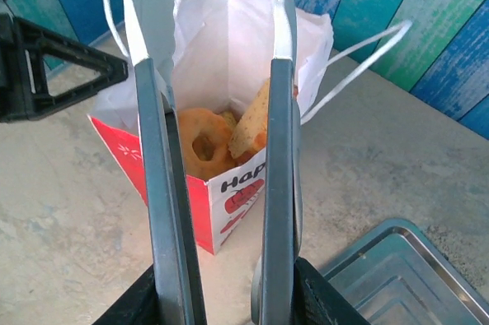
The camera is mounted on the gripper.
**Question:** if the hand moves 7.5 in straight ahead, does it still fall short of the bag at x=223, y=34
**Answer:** Yes

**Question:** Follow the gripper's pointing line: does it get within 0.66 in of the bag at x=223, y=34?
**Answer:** No

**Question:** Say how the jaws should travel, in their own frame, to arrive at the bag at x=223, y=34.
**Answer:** Left by 0.3 in, then up by 1.3 in, then forward by 13.3 in

